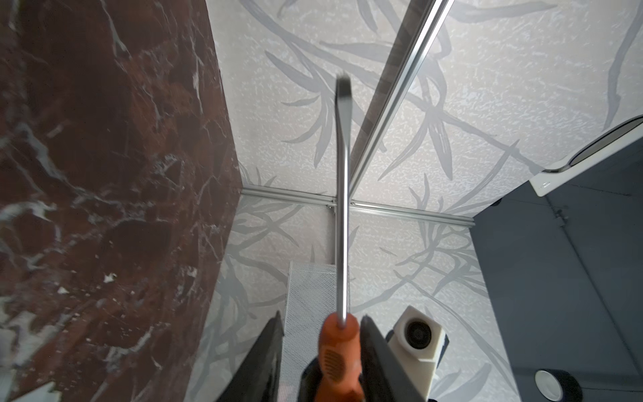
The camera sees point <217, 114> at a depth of 48.4cm.
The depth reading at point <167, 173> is 32.5cm.
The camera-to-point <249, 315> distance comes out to 67.2cm.
